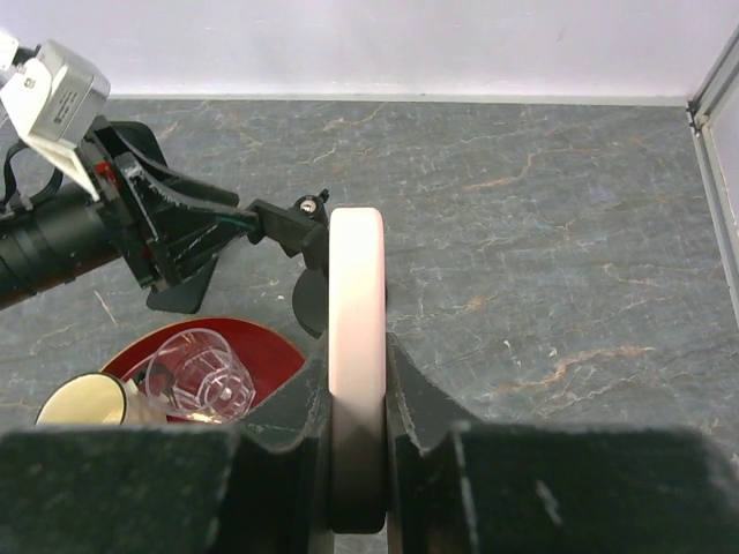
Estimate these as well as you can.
### For this image, determine the depth of the point at (397, 433). Report lengths in cm. Format: JSON
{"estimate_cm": 7.2}

### How far is it from the point at (109, 319) over to the phone located at (356, 278), in cm? Format: JSON
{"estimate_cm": 57.2}

### I need to know: is the point at (251, 117) nearer the camera than the phone located at (356, 278) is? Format: JSON
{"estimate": false}

### What's the range from the camera to the point at (109, 319), in cm? Format: JSON
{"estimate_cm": 56.6}

